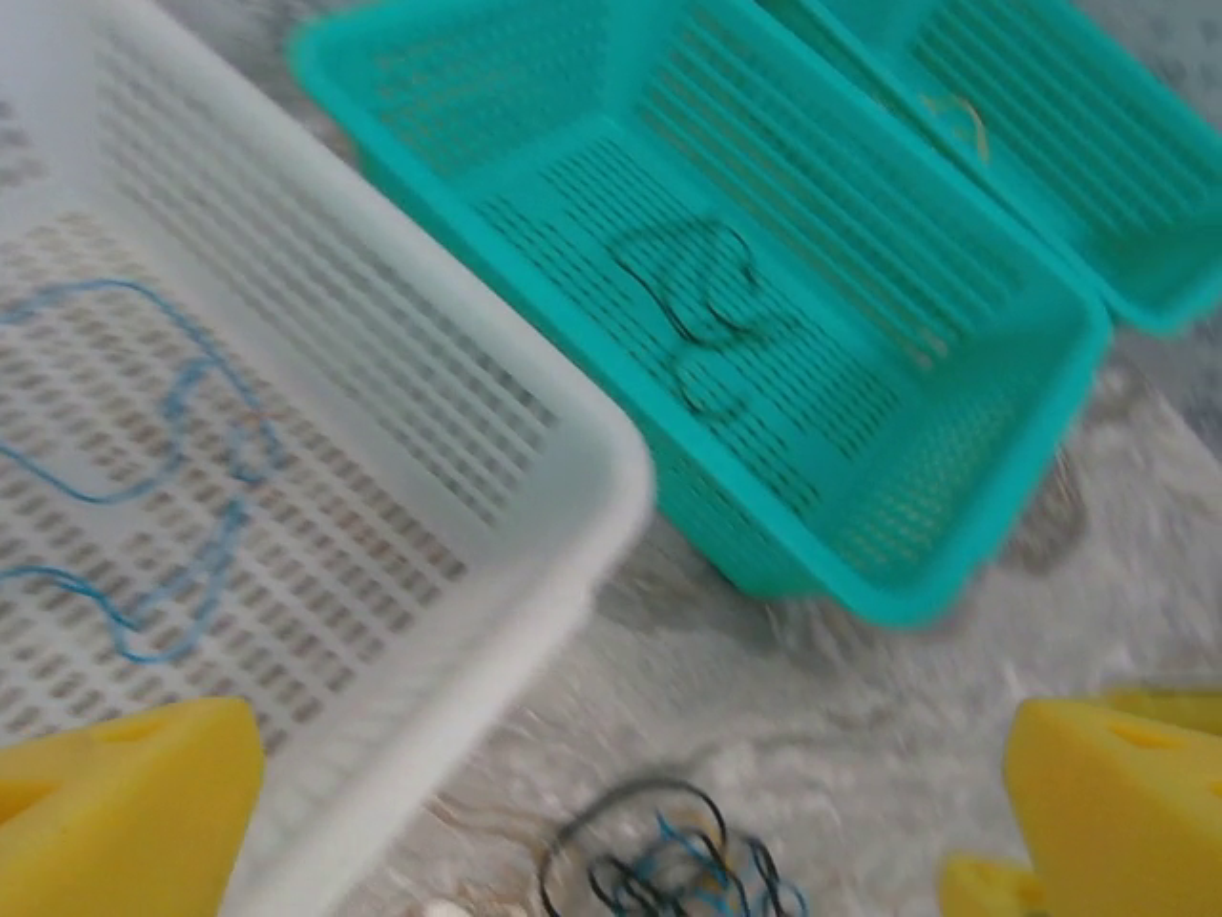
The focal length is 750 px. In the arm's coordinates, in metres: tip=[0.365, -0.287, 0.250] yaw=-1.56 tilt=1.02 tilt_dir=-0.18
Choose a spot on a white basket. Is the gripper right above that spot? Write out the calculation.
White basket: at (464, 488)
Where the gripper would land: (451, 855)
Gap right in the image ~ -0.015 m
Gap up in the image ~ 0.138 m
Image right, in the arm's axes = (cos(yaw), sin(yaw)) = (cos(-1.56), sin(-1.56)) = (0.011, -1.000)
Image up, in the arm's axes = (-sin(yaw), cos(yaw)) = (1.000, 0.011)
Move = gap right * image right + gap up * image up = -0.015 * (0.011, -1.000) + 0.138 * (1.000, 0.011) = (0.138, 0.017) m
New position = tip + move = (0.365, -0.287) + (0.138, 0.017) = (0.503, -0.270) m
Distance to move = sqrt(0.138**2 + 0.017**2) = 0.139 m
Lined up (within 0.02 m)? 0.139 >= 0.02, so no
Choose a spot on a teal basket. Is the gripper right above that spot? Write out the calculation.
Teal basket: at (850, 358)
Where the gripper would land: (451, 855)
Gap right in the image ~ 0.208 m
Gap up in the image ~ 0.277 m
Image right, in the arm's axes = (cos(yaw), sin(yaw)) = (cos(-1.56), sin(-1.56)) = (0.011, -1.000)
Image up, in the arm's axes = (-sin(yaw), cos(yaw)) = (1.000, 0.011)
Move = gap right * image right + gap up * image up = 0.208 * (0.011, -1.000) + 0.277 * (1.000, 0.011) = (0.279, -0.205) m
New position = tip + move = (0.365, -0.287) + (0.279, -0.205) = (0.644, -0.492) m
Distance to move = sqrt(0.279**2 + (-0.205)**2) = 0.346 m
Lined up (within 0.02 m)? 0.346 >= 0.02, so no
